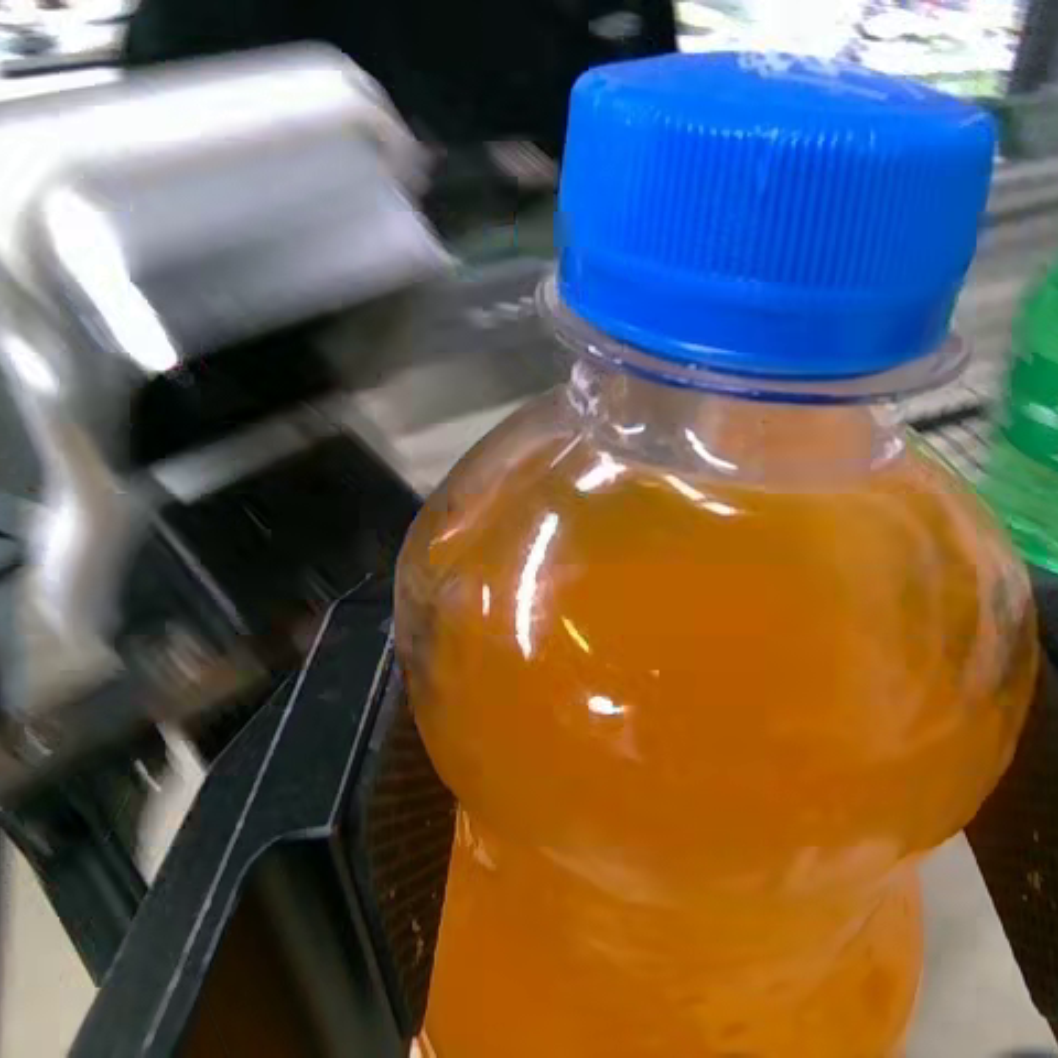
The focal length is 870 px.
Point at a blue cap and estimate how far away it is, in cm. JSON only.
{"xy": [772, 210], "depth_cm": 5.3}
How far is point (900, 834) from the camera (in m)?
0.07
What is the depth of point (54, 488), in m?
0.12
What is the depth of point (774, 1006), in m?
0.09
